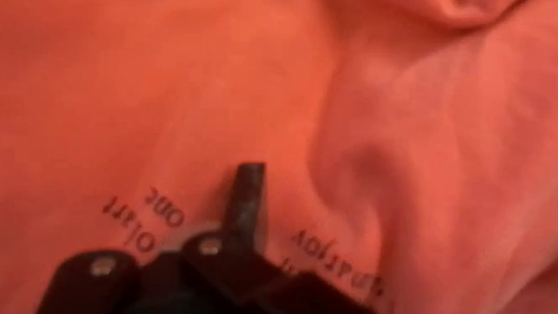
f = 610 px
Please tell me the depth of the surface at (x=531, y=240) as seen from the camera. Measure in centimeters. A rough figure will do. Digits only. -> 15
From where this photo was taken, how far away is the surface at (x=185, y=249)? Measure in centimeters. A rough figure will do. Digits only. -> 12
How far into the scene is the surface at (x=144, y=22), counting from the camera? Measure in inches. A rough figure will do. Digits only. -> 6
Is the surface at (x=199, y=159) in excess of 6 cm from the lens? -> Yes
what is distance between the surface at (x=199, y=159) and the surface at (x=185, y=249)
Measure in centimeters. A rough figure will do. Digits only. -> 5
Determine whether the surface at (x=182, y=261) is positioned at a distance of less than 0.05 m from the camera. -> No
